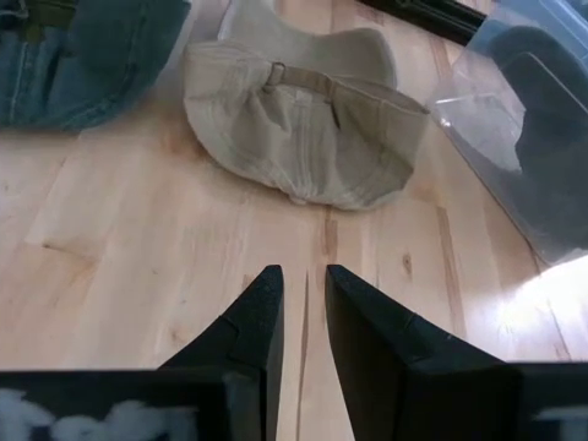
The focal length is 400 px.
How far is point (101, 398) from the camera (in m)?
0.034
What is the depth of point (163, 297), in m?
0.238
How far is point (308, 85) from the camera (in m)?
0.363
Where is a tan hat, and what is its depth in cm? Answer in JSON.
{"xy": [304, 121], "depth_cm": 33.5}
